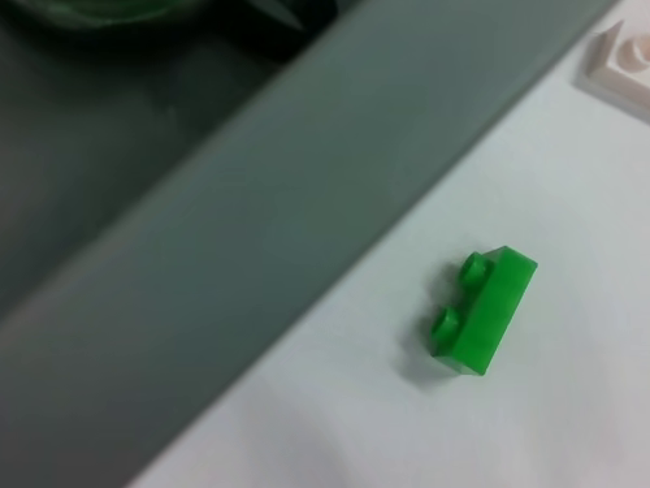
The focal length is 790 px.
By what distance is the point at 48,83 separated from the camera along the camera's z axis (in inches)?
7.64

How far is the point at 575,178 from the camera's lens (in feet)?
0.72

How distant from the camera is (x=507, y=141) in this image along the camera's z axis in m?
0.22

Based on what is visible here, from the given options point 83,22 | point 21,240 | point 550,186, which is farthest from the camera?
point 550,186

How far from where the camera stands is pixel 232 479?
0.635 ft

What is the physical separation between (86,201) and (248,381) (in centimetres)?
6.0

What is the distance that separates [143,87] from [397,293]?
0.08 m

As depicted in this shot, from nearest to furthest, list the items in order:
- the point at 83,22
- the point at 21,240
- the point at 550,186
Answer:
the point at 83,22 → the point at 21,240 → the point at 550,186

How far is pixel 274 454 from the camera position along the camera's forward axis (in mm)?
196

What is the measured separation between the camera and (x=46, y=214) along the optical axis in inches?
7.48

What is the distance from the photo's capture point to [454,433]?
20.4 centimetres

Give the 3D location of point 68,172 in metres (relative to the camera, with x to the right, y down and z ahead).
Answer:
(-0.063, -0.018, 0.192)

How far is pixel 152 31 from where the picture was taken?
17.4 cm

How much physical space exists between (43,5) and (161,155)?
0.05 m

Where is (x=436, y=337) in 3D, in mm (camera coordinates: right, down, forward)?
(28, 24, 201)

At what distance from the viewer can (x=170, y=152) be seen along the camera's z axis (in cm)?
19.7

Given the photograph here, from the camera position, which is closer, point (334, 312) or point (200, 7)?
point (200, 7)

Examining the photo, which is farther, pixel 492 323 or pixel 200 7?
pixel 492 323

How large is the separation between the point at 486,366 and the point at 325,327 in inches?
1.60

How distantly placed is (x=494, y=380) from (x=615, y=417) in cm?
3.4

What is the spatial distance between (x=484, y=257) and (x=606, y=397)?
5.0cm

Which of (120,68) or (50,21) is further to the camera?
(120,68)

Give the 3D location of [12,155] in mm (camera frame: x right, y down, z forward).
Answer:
(-76, -21, 190)
